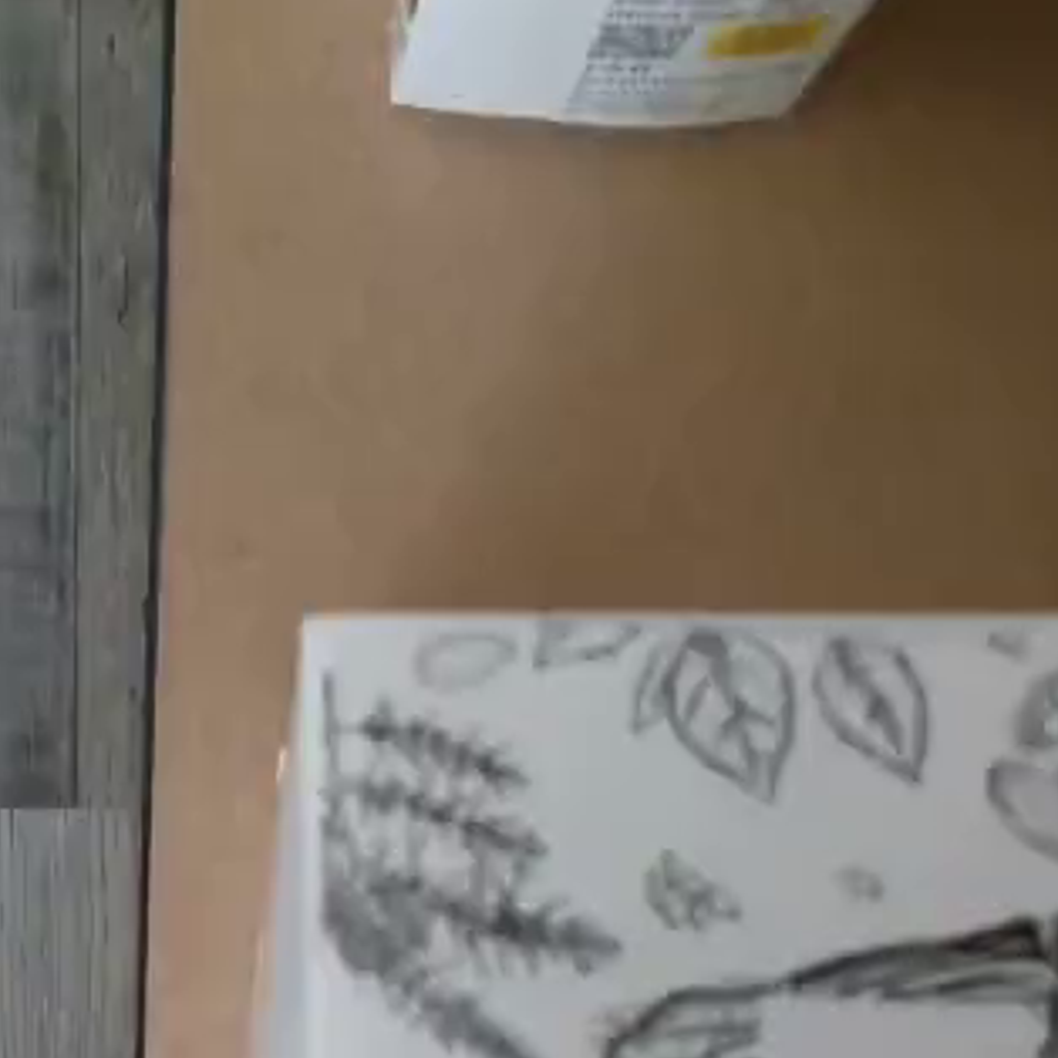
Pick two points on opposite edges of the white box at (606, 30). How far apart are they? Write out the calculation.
Real size ≈ 5.8 cm
Opposite edges: (399, 30), (850, 30)
Apparent size = 850 - 399 = 451 px
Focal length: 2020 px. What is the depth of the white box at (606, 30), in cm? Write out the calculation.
Distance = focal length × real size / apparent size = 2020 × 5.8 / 451 = 26.0 cm
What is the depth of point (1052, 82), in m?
0.298
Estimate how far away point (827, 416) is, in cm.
29.6
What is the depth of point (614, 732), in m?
0.112
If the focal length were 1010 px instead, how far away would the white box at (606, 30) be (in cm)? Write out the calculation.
Distance = focal length × real size / apparent size = 1010 × 5.8 / 451 = 13.0 cm
